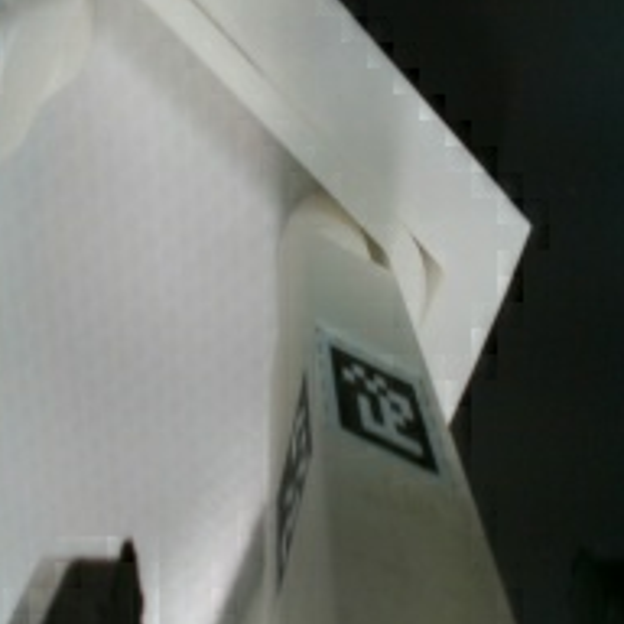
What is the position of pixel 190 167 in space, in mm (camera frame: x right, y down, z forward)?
(-42, -28, 177)

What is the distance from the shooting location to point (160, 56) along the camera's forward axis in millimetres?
169

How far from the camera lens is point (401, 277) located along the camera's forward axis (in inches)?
6.36

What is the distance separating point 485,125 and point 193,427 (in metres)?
0.125

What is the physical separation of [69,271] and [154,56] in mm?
52

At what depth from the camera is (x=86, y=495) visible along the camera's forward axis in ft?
0.652

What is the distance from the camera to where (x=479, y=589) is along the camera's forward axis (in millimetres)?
76

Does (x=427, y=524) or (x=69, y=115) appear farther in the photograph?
(x=69, y=115)

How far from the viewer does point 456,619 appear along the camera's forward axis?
71 millimetres

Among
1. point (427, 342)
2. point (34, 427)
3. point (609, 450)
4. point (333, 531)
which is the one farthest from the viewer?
point (609, 450)

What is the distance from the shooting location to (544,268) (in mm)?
195

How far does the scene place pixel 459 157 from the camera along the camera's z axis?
0.156 m

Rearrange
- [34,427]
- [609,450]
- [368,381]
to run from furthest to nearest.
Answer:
[609,450] > [34,427] > [368,381]

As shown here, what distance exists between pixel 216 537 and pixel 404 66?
0.125m

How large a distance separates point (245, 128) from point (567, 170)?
4.62 inches

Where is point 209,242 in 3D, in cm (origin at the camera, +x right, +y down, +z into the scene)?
(-3.6, -1.4, 18.3)

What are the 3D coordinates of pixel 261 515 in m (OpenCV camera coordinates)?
(-0.020, 0.046, 0.206)

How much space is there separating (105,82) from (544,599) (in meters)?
0.214

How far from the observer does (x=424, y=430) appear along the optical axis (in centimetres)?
10.1

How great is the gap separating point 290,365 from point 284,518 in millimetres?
32

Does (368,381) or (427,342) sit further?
(427,342)

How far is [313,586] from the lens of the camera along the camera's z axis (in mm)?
75

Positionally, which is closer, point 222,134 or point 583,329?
point 222,134
